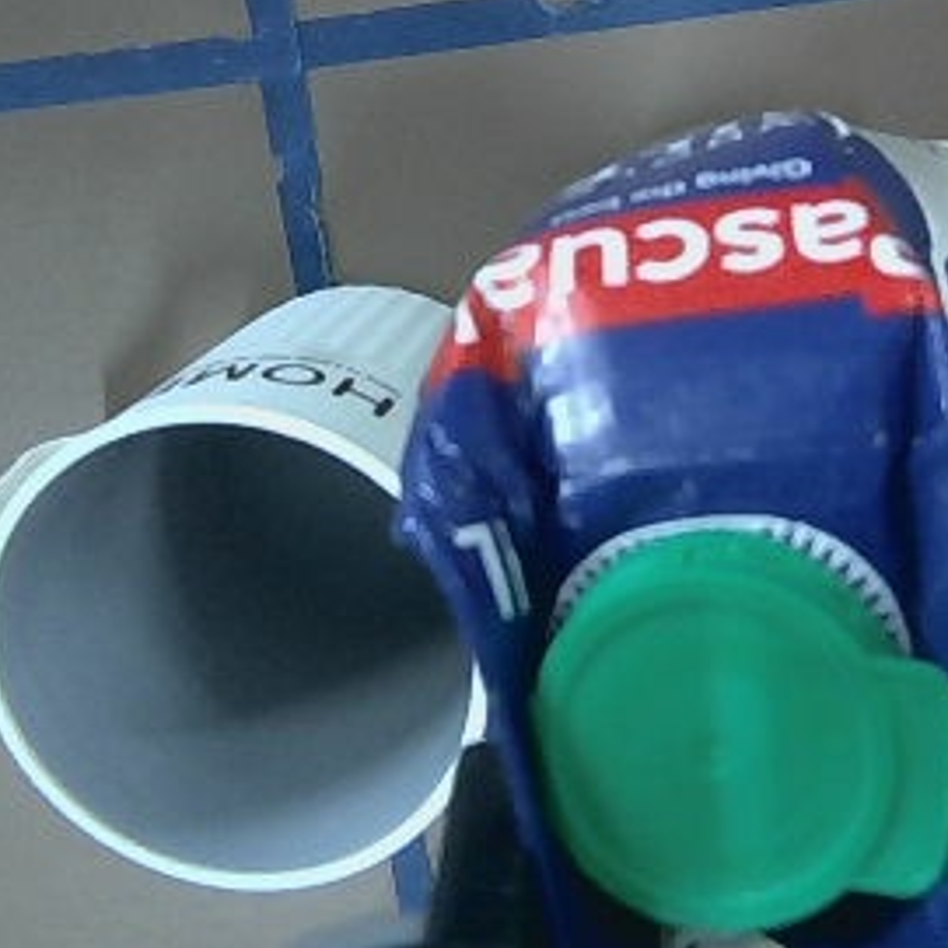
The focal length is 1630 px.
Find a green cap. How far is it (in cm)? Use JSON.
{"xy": [750, 757], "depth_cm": 12.5}
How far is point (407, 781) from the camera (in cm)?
27.7
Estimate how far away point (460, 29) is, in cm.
32.9
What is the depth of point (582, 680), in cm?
12.8
